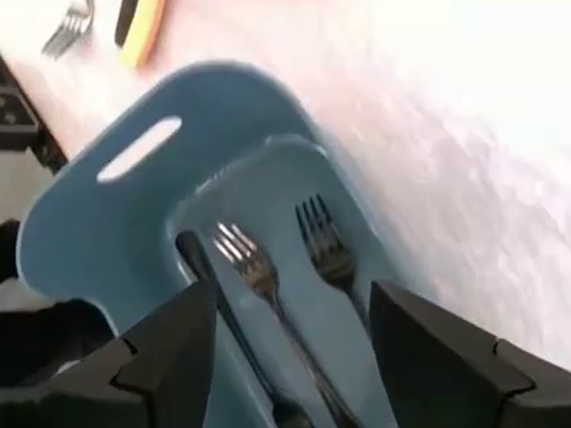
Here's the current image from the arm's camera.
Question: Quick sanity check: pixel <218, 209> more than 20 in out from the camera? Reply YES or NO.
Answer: NO

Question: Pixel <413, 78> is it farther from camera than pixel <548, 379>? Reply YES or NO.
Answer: YES

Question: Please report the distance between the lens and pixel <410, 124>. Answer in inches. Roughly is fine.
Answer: 12 in

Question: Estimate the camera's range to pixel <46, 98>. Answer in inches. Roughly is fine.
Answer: 15 in

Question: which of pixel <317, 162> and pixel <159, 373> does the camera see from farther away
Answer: pixel <317, 162>

